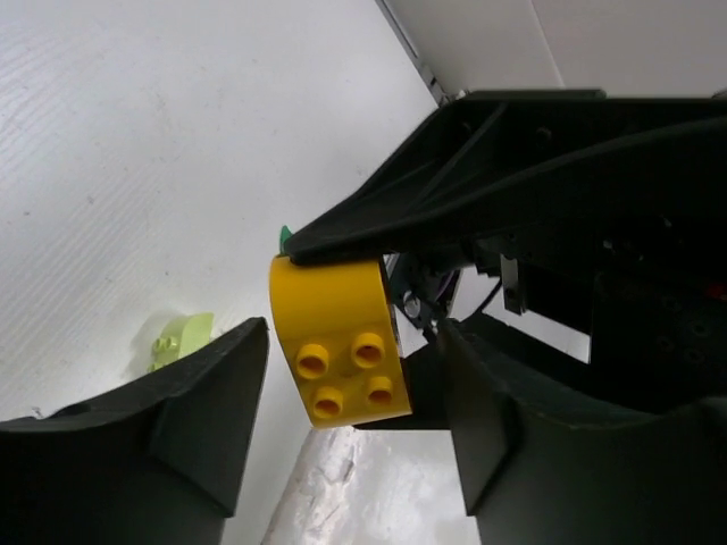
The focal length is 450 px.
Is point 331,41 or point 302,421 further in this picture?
point 331,41

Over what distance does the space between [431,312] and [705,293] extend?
40.8 centimetres

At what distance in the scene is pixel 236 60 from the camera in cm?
37.4

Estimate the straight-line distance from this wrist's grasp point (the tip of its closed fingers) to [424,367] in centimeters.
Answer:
3.8

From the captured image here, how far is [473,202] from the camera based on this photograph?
0.110 meters

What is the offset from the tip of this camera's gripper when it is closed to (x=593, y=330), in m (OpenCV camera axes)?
(0.086, 0.002, 0.006)

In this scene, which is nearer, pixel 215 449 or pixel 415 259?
pixel 215 449

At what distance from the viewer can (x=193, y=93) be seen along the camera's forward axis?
0.339 metres

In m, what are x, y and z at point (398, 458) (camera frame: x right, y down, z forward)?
(0.032, 0.182, 0.451)

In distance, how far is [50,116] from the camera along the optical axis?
0.265 metres

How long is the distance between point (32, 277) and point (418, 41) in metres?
0.592

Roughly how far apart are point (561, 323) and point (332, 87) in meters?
0.372

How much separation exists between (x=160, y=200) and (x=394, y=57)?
1.268ft

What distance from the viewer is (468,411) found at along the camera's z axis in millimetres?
102

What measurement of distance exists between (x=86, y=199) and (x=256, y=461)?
0.708 ft

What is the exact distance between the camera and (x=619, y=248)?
0.464 feet

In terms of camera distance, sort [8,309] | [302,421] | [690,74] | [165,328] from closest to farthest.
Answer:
[8,309], [165,328], [302,421], [690,74]

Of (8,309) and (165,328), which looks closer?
(8,309)

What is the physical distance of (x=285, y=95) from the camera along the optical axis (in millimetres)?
411

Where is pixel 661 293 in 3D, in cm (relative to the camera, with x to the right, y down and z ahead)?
(8.7, 0.4, 12.9)

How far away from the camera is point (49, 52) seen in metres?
0.269

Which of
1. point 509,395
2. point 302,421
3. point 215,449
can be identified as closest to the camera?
point 509,395

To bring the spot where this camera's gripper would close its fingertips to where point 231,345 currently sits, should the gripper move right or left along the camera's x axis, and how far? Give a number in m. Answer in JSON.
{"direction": "left", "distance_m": 0.030}

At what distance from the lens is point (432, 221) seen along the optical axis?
0.114m

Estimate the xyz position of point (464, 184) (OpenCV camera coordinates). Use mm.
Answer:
(28, -27, 127)

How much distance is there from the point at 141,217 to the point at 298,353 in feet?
0.747

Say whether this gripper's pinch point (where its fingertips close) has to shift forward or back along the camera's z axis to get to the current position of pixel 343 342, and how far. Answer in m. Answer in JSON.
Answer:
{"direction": "back", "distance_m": 0.028}
